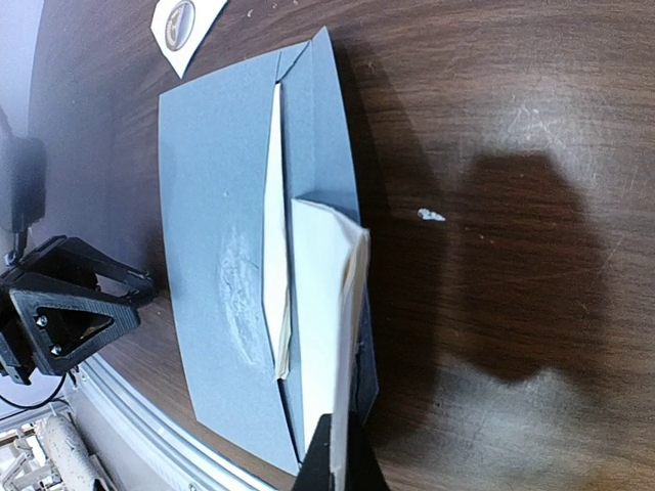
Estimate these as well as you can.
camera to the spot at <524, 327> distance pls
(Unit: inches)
About 3.9 inches from the camera.

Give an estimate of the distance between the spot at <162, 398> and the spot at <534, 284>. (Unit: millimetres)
Estimated: 281 millimetres.

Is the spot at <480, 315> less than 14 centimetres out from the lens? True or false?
true

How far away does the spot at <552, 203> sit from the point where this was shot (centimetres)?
Close to 8.9 centimetres.

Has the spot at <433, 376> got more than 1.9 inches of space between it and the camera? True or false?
true

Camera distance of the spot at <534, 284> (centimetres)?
9.5 centimetres or so.

